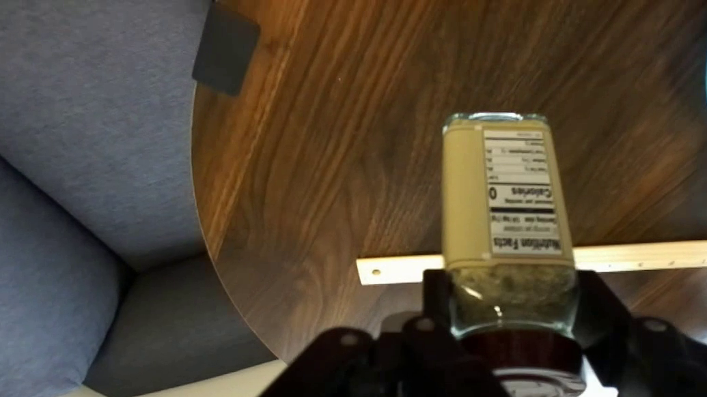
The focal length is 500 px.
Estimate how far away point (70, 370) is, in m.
1.180
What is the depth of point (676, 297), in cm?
45.3
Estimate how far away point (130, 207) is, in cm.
117.1
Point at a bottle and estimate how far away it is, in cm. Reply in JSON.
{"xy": [508, 251], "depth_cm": 15.3}
